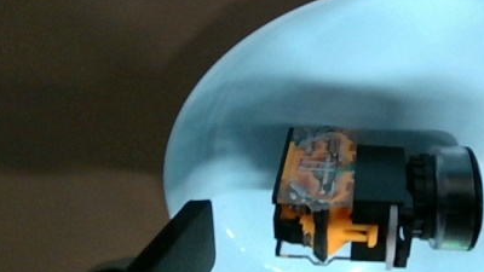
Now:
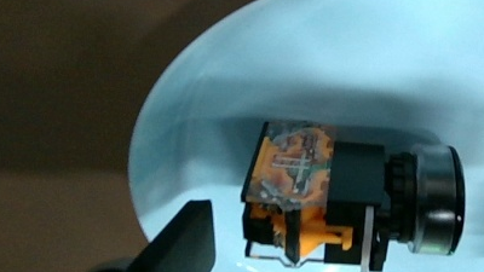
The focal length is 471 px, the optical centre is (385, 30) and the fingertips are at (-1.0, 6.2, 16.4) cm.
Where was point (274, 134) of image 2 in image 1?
[299, 139]
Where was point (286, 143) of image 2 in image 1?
[310, 147]
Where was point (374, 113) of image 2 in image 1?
[393, 115]
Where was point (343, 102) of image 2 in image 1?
[362, 105]
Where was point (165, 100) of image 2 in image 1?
[196, 110]
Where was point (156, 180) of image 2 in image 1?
[191, 185]
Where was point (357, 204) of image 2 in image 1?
[381, 204]
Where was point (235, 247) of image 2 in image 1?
[265, 246]
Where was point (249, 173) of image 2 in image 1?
[279, 176]
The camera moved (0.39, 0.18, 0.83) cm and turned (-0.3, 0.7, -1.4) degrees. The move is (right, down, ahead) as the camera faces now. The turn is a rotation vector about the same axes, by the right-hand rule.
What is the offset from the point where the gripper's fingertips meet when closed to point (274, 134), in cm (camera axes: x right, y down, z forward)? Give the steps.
Same point in image 1: (299, 139)
Lens distortion: small
With the camera's turn undone = (299, 139) rotated by (0.3, -0.7, 1.4) degrees = (291, 134)
Disparity in x = 291 − 274 = 17 px
Pixels from centre = 291 − 385 = -94 px
Depth = (focal length × move right − pixels from centre × move ahead) / disparity = (471 × 0.39 − (-94) × 0.83) / 17 = (183.69 − (-78.02)) / 17 = 261.71 / 17 = 15.4 cm
Right of the camera = (x − centre x) × depth / focal length = (274 − 385) × 15.4 / 471 = -3.6 cm
Down from the camera = (y − centre y) × depth / focal length = (134 − 30) × 15.4 / 471 = 3.4 cm
Offset = (right, down, depth) − fingertips = (-3.6, 3.4, 15.4) − (-1.0, 6.2, 16.4) = (-2.6, -2.8, -1.0) cm
Between the fingers? no
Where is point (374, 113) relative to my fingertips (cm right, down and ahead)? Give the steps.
Same point in image 1: (393, 115)
Lens distortion: small
With the camera's turn undone = (393, 115) rotated by (0.3, -0.7, 1.4) degrees = (385, 113)
Disparity in x = 385 − 374 = 11 px
Pixels from centre = 385 − 385 = 0 px
Depth = (focal length × move right − pixels from centre × move ahead) / disparity = (471 × 0.39 − 0 × 0.83) / 11 = (183.69 − 0) / 11 = 183.69 / 11 = 16.7 cm
Right of the camera = (x − centre x) × depth / focal length = (374 − 385) × 16.7 / 471 = -0.4 cm
Down from the camera = (y − centre y) × depth / focal length = (113 − 30) × 16.7 / 471 = 2.9 cm
Offset = (right, down, depth) − fingertips = (-0.4, 2.9, 16.7) − (-1.0, 6.2, 16.4) = (0.6, -3.3, 0.3) cm
Between the fingers? no
